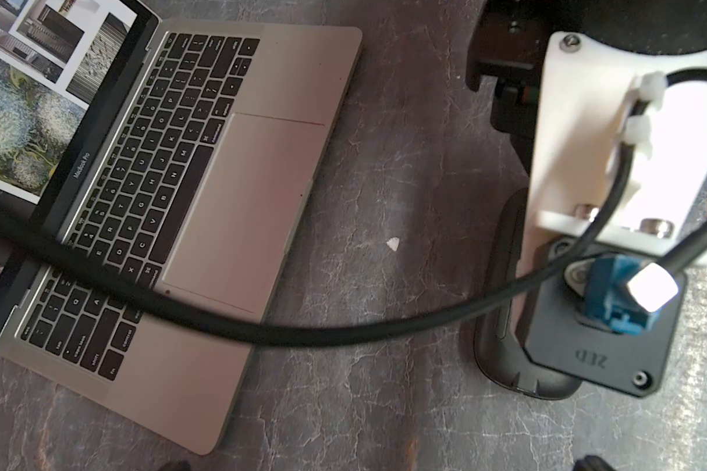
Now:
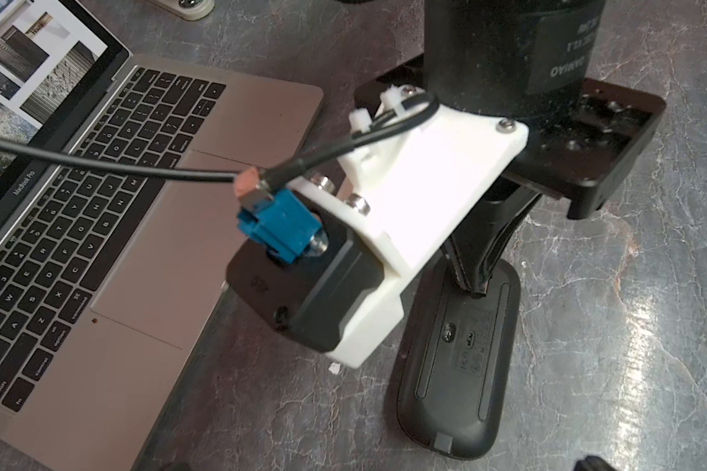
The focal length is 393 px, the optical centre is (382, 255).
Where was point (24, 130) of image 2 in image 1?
[73, 112]
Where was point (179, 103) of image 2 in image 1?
[215, 65]
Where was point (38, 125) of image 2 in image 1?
[85, 106]
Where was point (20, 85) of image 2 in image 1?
[62, 66]
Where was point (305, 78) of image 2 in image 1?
[340, 20]
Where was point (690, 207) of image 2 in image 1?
out of view
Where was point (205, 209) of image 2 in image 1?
[255, 171]
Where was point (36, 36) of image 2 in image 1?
[69, 13]
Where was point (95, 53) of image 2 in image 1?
[126, 24]
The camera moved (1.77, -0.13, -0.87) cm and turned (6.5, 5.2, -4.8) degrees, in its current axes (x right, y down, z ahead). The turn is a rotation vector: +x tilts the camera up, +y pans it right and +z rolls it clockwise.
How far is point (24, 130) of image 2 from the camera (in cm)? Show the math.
In image 1: (73, 112)
Lens distortion: small, but non-square pixels can throw off triangulation
Depth ~ 32.8 cm
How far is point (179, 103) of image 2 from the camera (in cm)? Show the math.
In image 1: (215, 65)
Lens distortion: small, but non-square pixels can throw off triangulation
Depth ~ 34.9 cm
